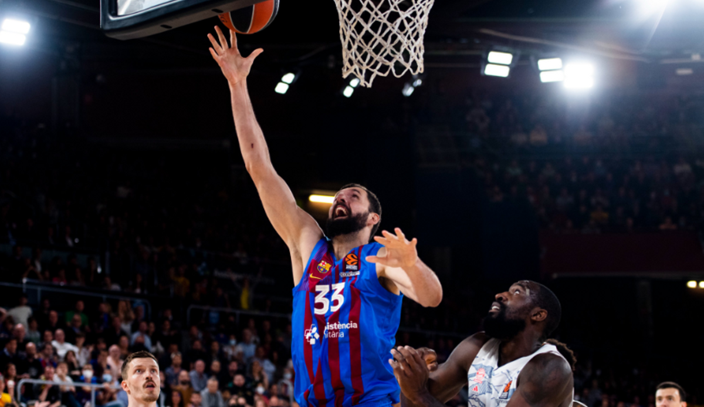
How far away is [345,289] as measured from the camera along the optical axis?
3.51 meters

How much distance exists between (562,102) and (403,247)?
17098 millimetres

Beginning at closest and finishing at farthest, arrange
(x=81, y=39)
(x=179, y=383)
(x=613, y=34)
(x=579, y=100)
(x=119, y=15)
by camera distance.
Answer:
(x=119, y=15)
(x=179, y=383)
(x=613, y=34)
(x=81, y=39)
(x=579, y=100)

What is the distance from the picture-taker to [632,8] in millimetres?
11633

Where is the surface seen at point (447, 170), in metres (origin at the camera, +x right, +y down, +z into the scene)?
(2.23, -0.76, 17.08)

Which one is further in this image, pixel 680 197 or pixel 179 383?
pixel 680 197

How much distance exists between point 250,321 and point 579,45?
769 centimetres

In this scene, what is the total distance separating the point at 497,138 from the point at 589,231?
9.86 ft

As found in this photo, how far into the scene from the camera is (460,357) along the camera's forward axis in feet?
12.5

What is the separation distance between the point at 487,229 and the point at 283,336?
5.40m

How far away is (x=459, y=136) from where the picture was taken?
673 inches

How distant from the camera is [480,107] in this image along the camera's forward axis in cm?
1925

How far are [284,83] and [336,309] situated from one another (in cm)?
1131

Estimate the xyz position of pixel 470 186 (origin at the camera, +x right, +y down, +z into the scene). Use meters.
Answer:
(2.74, -0.39, 16.95)

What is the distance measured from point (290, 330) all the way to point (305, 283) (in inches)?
447

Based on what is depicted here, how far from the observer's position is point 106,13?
133 inches

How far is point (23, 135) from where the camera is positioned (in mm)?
16328

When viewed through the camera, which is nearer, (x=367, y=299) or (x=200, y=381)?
(x=367, y=299)

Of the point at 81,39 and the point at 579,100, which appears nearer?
the point at 81,39

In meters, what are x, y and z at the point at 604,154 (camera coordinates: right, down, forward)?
(6.05, -1.18, 17.64)

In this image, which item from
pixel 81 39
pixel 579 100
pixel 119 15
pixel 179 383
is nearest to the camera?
pixel 119 15

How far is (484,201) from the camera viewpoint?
16750mm

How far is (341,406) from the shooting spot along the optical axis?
3.38m
